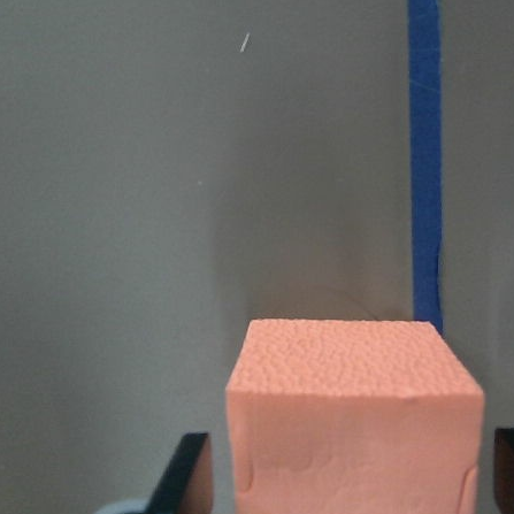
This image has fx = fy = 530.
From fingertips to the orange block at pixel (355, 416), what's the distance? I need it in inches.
1.8
